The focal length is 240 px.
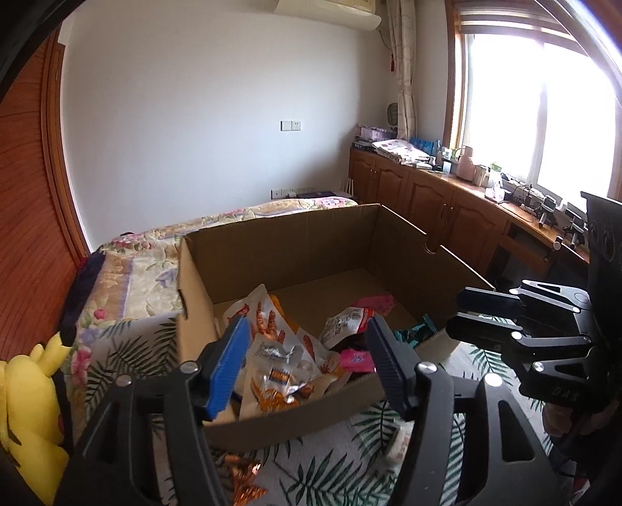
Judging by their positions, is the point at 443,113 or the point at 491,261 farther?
the point at 443,113

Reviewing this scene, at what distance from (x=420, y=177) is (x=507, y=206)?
62.7 cm

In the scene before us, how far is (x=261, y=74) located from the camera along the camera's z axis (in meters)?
1.405

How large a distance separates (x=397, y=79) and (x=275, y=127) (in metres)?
1.129

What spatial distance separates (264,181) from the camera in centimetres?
193.5

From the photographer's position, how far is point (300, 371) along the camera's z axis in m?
0.217

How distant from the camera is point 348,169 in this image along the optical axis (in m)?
2.178

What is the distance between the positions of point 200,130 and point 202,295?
1.711 metres

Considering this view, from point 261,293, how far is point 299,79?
1.927 meters

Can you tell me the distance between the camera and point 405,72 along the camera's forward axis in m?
1.398

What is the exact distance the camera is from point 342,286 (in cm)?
39.1

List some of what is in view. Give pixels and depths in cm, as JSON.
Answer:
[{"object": "box", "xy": [296, 238], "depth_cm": 34.0}]

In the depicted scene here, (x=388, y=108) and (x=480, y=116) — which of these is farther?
(x=388, y=108)

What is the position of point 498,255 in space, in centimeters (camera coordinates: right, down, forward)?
(107.2, -1.8, 104.6)

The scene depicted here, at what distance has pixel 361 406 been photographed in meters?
0.198

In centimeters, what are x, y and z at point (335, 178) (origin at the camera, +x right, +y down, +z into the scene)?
(25.0, -76.7, 218.4)

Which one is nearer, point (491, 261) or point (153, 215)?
point (491, 261)

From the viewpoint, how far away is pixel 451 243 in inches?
51.67
